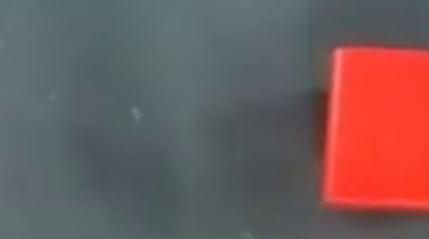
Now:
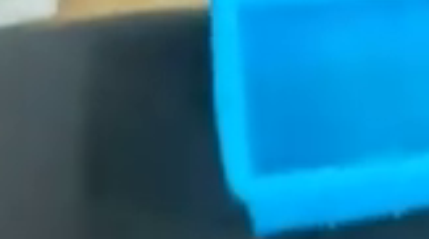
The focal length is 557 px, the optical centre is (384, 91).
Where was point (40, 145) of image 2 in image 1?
out of view
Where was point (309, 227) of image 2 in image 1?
out of view
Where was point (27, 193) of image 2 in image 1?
out of view
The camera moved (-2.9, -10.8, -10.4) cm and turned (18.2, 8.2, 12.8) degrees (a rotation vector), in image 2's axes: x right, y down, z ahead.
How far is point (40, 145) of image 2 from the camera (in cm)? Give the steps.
Same point in image 1: out of view, so can't triangulate
Depth by eye ≈ 28.0 cm
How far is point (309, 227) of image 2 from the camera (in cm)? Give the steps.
Same point in image 1: out of view, so can't triangulate
Depth by eye ≈ 27.6 cm
